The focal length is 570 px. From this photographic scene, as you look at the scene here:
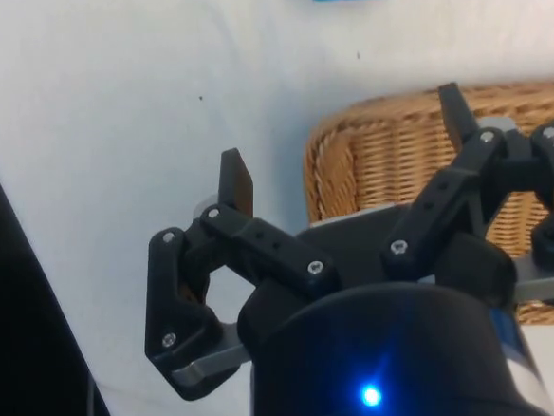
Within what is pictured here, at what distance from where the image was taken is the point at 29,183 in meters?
0.464

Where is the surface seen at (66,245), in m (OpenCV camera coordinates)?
(-0.182, 0.032, 0.499)

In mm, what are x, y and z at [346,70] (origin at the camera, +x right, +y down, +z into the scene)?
(47, -92, 388)

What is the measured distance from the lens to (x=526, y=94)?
32.7cm

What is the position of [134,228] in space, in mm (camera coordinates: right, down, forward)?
(-120, 17, 482)

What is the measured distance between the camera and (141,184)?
455 mm

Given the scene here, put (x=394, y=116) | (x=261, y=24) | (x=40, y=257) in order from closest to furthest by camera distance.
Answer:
(x=394, y=116)
(x=261, y=24)
(x=40, y=257)

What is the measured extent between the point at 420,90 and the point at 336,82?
5.7 centimetres

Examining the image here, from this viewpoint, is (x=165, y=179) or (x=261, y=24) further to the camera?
(x=165, y=179)

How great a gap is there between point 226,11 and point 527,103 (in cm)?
19.0

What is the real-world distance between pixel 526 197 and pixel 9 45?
378mm

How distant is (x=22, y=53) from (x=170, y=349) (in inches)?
12.76

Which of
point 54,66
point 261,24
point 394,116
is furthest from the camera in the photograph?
point 54,66

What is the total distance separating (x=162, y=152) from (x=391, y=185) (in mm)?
172

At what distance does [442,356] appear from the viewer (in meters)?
0.105

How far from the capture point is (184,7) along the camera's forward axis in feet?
1.220

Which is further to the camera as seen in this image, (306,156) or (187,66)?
(187,66)

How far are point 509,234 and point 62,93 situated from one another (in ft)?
1.135

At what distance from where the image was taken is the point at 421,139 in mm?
396

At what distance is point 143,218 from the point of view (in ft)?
1.559

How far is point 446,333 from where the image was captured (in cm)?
11.0

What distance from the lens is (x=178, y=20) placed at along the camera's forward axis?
0.377 m
